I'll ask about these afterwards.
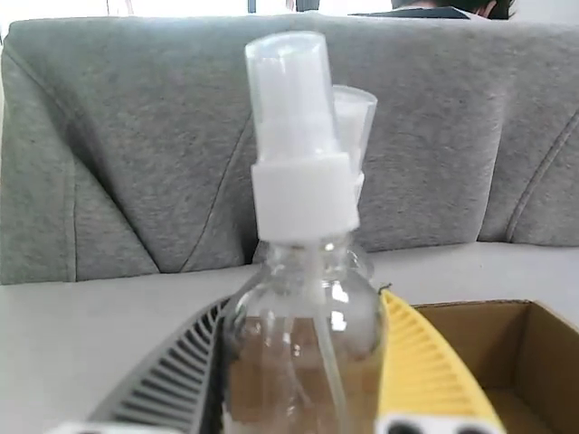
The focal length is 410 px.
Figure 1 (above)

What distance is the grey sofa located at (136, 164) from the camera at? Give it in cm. Approximately 36.5 centimeters
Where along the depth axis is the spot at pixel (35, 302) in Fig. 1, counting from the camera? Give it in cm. Approximately 38.9 centimeters
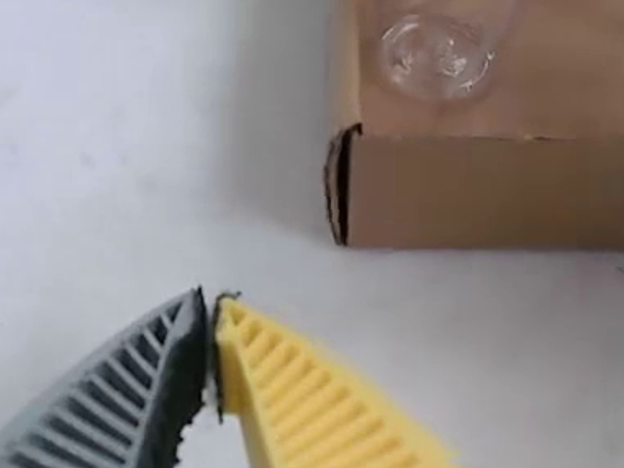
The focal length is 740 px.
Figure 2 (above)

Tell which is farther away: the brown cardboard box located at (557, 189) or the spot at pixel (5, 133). The spot at pixel (5, 133)
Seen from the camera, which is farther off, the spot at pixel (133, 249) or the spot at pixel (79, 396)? The spot at pixel (133, 249)
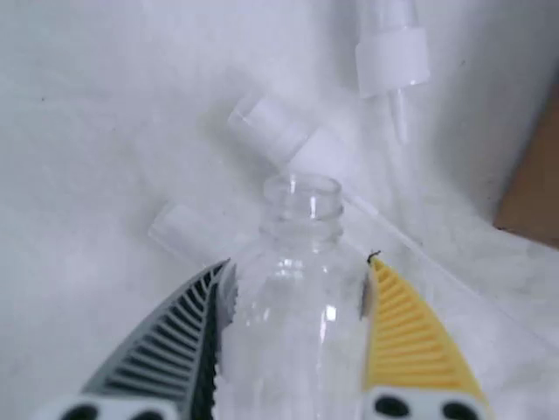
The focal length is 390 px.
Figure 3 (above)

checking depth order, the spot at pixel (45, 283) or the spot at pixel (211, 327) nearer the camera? The spot at pixel (211, 327)
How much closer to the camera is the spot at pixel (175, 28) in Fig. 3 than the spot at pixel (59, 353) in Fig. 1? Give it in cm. 18.0 centimeters
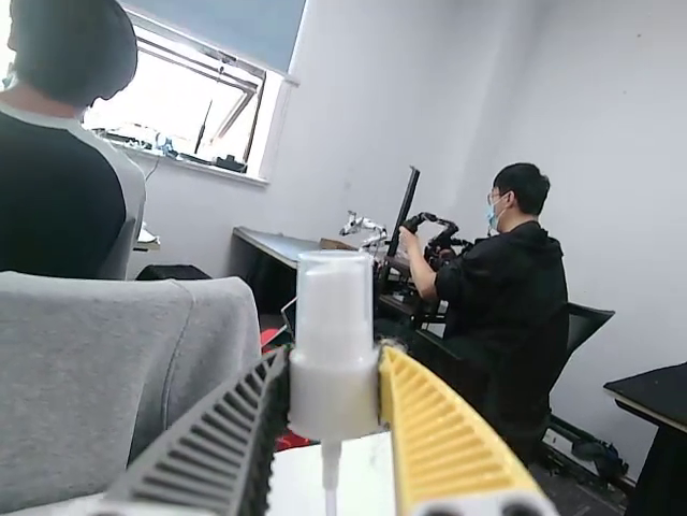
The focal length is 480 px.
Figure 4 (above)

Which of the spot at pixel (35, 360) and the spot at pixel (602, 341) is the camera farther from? The spot at pixel (602, 341)
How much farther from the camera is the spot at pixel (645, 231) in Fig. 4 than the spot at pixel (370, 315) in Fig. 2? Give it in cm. 184.2 centimeters
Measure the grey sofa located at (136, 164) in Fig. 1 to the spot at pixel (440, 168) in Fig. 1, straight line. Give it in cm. Approximately 29.4 centimeters
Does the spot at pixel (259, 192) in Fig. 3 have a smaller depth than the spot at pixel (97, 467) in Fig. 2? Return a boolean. False
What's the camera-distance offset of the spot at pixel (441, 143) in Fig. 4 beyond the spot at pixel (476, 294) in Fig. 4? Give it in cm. Approximately 150.7 centimeters
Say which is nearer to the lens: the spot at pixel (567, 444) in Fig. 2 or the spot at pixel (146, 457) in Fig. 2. The spot at pixel (146, 457) in Fig. 2
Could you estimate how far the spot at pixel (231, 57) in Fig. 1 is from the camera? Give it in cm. Approximately 33.2 centimeters
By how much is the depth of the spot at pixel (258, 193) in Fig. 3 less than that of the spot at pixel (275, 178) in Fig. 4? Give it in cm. 227.2 centimeters
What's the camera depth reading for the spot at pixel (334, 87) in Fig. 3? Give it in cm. Approximately 13.9 centimeters
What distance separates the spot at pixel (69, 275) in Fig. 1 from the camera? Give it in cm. Approximately 41.7 centimeters
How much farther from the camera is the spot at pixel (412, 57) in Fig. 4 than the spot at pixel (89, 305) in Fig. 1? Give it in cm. 237.2 centimeters
